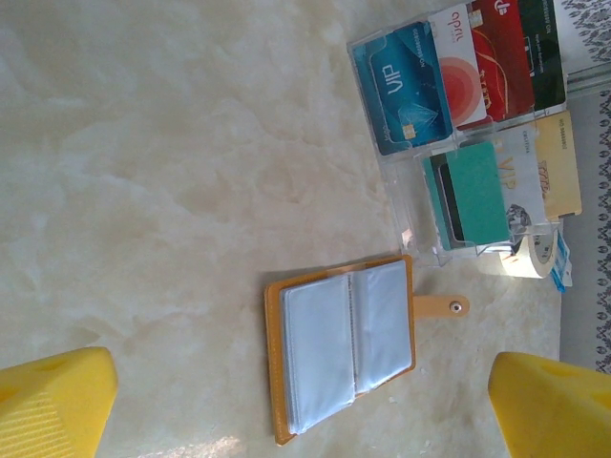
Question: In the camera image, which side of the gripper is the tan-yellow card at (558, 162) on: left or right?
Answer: Right

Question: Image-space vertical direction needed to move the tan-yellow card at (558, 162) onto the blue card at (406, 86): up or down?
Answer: Up

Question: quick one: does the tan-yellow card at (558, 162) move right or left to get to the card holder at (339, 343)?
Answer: Left

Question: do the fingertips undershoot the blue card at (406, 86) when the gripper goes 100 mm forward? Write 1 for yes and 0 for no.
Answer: 1

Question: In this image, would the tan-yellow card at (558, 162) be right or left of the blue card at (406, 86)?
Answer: Right

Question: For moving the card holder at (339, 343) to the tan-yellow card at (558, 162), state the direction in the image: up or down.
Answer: Up

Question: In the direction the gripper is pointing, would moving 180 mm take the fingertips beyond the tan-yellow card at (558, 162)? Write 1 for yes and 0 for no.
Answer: 0

